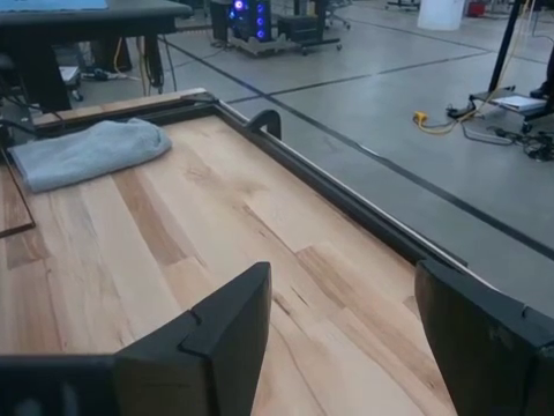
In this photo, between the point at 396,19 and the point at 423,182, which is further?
the point at 396,19

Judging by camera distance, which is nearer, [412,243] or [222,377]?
[222,377]

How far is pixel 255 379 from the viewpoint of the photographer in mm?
89

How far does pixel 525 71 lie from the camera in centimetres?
367.3

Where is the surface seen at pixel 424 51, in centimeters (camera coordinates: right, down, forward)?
(192.5, -204.7, 474.2)

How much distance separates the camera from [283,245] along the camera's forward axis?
43.2 centimetres

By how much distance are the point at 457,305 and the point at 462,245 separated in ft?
6.15

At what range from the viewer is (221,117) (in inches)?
29.53

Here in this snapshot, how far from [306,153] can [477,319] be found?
8.367 feet

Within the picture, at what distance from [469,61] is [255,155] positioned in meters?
4.71

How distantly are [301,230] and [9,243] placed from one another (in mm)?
333

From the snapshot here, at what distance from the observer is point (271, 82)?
3.84 m

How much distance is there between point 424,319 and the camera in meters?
0.10

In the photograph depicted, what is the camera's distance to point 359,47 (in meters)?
4.96

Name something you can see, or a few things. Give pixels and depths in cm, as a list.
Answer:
- tabletop [193, 231]: 45.7 cm
- grey cloth [88, 150]: 59.1 cm

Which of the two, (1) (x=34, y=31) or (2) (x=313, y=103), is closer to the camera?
(1) (x=34, y=31)

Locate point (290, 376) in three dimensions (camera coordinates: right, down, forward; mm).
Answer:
(11, 135, 301)

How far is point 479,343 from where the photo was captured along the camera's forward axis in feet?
0.23
